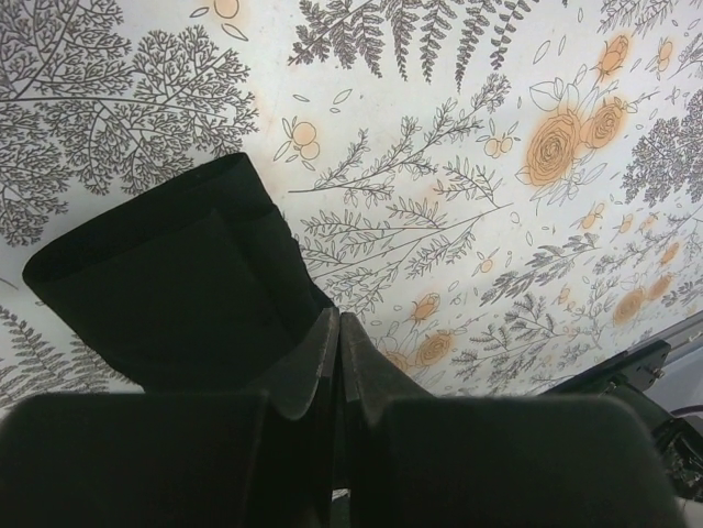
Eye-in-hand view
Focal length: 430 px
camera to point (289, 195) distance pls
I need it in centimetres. About 18.8 cm from the camera.
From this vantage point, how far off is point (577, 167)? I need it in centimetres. Point (577, 167) sits about 26.3 cm away.
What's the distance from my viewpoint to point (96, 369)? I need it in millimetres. Around 186 mm.
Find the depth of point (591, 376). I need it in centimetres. Roughly 41.9 cm from the viewpoint.
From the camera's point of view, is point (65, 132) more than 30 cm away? no
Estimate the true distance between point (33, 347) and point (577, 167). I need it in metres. Looks like 0.298 m.
